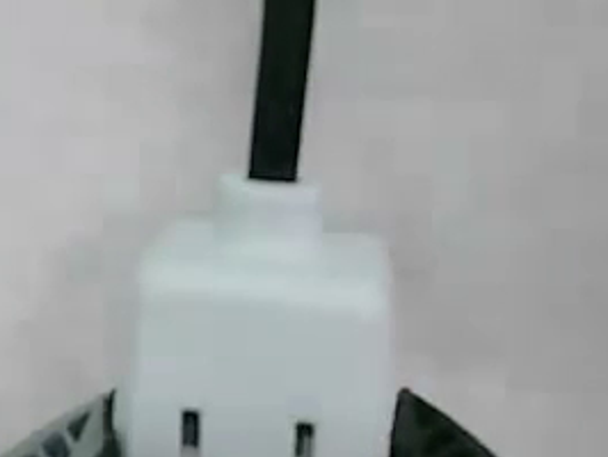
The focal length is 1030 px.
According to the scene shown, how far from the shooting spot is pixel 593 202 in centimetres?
12.7

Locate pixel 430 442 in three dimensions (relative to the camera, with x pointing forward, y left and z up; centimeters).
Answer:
(11.4, -1.4, -2.3)

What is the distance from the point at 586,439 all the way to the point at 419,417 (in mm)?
29

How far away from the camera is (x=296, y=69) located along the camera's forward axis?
11.0 cm

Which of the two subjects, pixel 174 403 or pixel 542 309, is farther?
pixel 542 309

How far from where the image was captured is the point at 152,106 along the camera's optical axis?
0.12 metres

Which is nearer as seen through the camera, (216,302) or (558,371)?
(216,302)

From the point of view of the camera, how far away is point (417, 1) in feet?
0.40

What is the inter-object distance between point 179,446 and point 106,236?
0.101 feet

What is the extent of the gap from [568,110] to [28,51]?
6.4 centimetres

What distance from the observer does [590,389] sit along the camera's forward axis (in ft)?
0.44

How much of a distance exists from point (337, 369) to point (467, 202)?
31mm

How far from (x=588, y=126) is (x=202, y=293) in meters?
0.05

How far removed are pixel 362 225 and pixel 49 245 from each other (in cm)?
3.9

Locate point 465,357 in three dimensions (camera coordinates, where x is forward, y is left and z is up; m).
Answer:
(0.132, -0.020, -0.016)

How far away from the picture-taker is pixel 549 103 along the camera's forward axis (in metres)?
0.12

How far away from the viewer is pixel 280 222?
4.33 inches

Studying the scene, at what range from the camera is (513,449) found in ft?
0.45

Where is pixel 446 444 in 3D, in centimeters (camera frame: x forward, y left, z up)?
(11.3, -1.5, -2.3)

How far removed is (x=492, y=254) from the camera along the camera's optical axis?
0.423 feet
